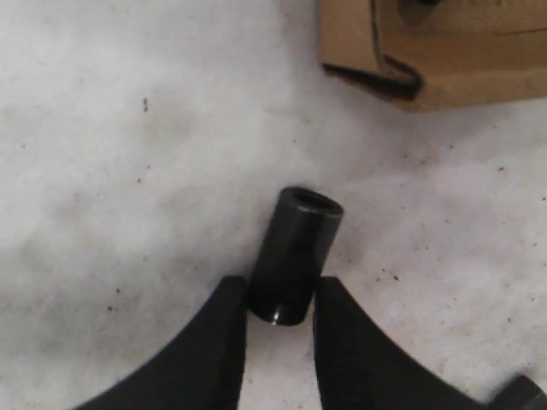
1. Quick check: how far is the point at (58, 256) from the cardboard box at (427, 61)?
Somewhere around 9.7 cm.
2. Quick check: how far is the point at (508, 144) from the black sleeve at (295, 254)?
Somewhere around 8.1 cm.
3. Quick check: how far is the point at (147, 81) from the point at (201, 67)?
Somewhere around 1.3 cm.
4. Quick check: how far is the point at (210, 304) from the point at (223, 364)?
Somewhere around 1.9 cm.
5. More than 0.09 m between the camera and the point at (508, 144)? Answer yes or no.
yes
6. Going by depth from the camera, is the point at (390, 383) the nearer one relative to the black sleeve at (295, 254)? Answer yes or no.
yes
